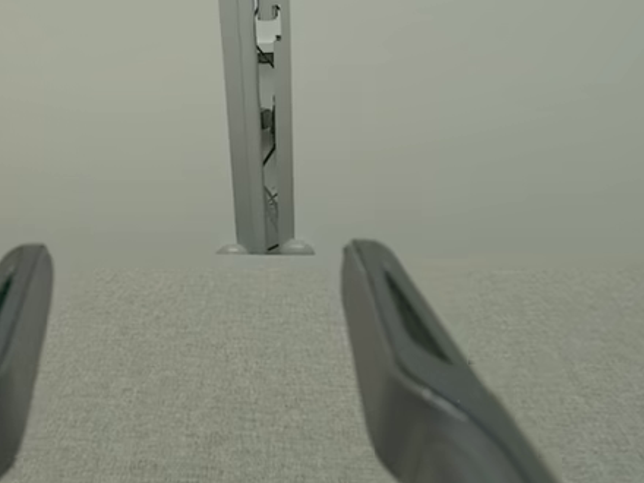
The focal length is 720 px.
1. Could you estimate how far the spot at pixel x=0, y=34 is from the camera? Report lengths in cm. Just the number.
68
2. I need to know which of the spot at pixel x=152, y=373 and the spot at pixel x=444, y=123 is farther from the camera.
spot at pixel x=444, y=123
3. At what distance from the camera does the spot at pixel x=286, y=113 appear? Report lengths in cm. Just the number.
75
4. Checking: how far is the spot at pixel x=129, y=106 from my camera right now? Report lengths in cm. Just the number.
72
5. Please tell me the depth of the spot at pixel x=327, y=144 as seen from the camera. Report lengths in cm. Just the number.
76
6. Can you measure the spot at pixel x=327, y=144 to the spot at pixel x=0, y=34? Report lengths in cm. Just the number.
36
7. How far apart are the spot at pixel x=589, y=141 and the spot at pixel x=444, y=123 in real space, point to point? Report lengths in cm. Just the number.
14
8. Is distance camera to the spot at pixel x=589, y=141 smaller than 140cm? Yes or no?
yes
